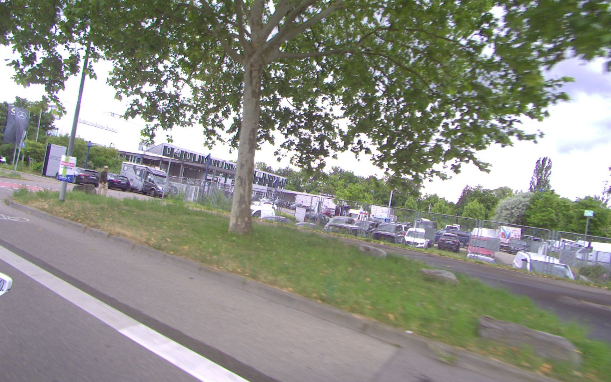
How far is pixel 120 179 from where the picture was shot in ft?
96.2

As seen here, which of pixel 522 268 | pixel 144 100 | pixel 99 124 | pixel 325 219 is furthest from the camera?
pixel 99 124

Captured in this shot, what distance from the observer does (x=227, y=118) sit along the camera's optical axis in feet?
41.8

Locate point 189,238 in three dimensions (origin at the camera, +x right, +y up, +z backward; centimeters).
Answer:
(-267, -84, -712)

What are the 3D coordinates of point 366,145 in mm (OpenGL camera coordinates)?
(2207, 1949, -11723)

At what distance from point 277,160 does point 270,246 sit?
18.7 feet

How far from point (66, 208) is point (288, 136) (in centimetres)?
745

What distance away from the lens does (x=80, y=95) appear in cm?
1074

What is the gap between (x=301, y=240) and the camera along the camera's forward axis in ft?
30.5

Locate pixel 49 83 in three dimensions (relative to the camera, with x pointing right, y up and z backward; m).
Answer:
(-7.08, 3.05, -8.62)

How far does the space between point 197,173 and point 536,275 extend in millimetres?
43002

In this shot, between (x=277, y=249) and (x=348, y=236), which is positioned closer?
(x=277, y=249)

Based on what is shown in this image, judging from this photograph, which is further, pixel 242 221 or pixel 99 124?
pixel 99 124

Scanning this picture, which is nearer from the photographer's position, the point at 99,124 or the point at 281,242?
the point at 281,242

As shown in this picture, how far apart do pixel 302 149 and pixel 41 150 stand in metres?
34.4

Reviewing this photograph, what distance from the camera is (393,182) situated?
419 inches

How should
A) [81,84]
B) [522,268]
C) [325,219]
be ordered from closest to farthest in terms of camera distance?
[81,84] → [522,268] → [325,219]

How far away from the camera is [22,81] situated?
326 inches

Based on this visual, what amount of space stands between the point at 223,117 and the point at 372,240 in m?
8.08

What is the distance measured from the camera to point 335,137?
547 inches

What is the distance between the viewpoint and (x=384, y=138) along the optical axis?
11.4 meters

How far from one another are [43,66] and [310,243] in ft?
27.6

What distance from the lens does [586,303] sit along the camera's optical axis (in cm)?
723
